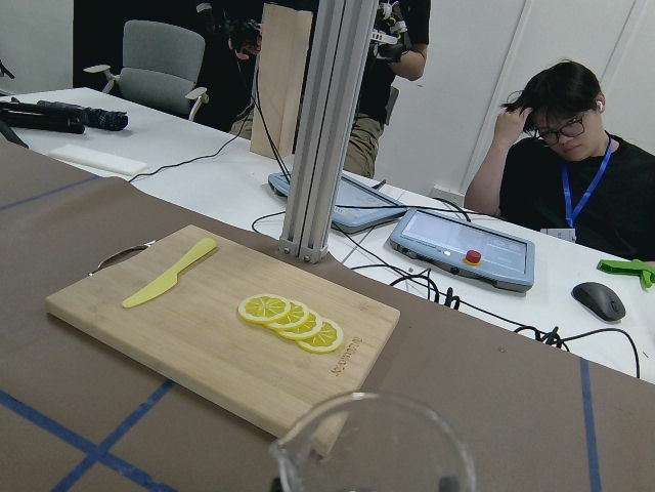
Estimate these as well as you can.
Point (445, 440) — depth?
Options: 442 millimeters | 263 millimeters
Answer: 442 millimeters
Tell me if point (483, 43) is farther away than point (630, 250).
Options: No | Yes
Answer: Yes
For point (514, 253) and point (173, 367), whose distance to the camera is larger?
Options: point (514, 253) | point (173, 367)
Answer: point (514, 253)
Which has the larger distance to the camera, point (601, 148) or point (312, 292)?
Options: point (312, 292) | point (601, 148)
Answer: point (601, 148)
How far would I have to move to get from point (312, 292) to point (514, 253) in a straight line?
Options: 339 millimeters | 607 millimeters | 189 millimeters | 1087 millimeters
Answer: 607 millimeters
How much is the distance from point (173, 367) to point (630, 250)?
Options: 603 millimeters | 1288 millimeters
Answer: 1288 millimeters
